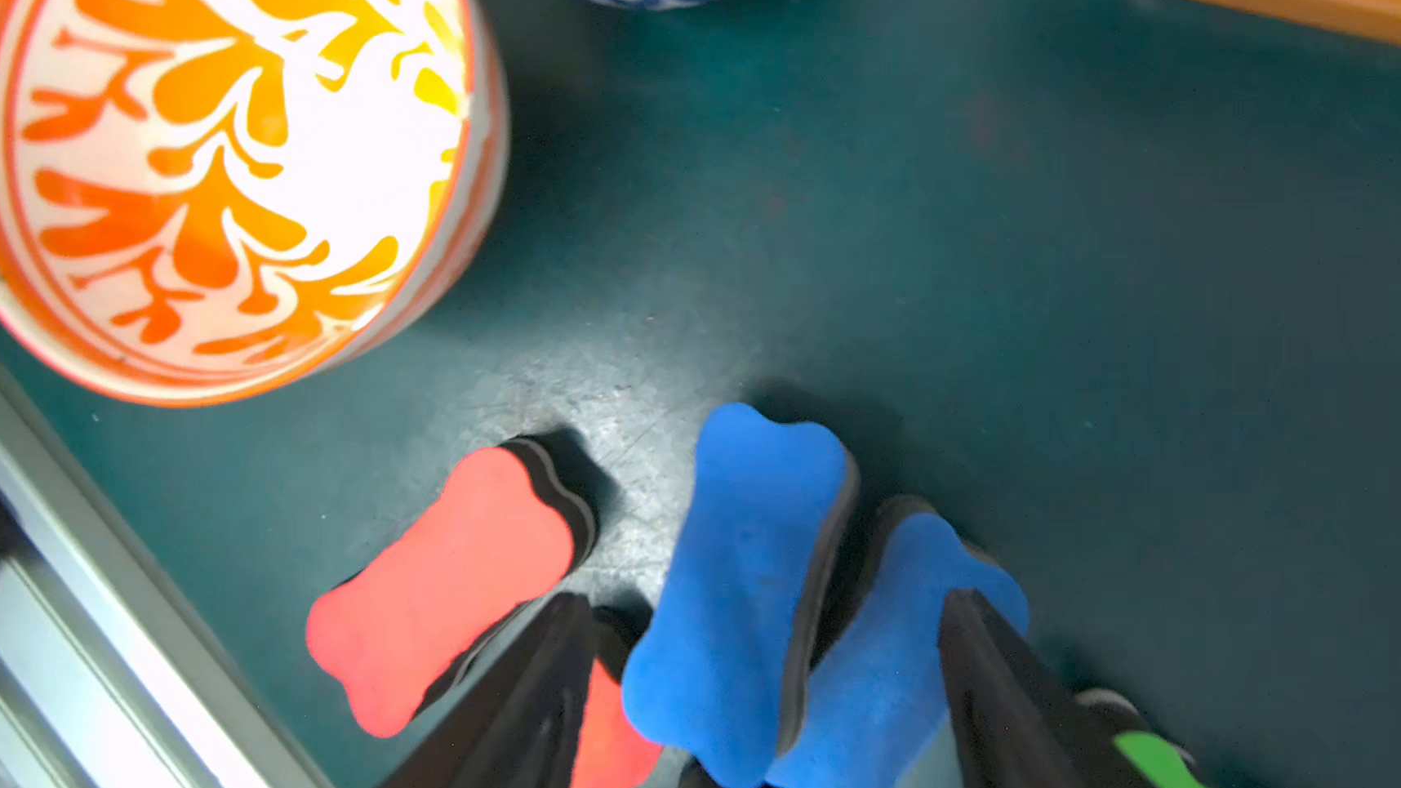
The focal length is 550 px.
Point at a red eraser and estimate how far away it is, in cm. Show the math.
Location: (504, 536)
Edge pixels: (403, 536), (493, 630)
Apparent span = sqrt((493 - 403)**2 + (630 - 536)**2) = 130 px
Physical span ~ 3.3 cm
Distance from the camera = focal length * physical span / apparent span = 550 * 3.3 / 130 = 14.0 cm
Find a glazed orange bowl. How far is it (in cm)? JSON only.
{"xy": [232, 96], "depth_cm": 14.2}
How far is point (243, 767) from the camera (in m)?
0.160
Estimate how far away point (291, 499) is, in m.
0.166
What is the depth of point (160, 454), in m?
0.171
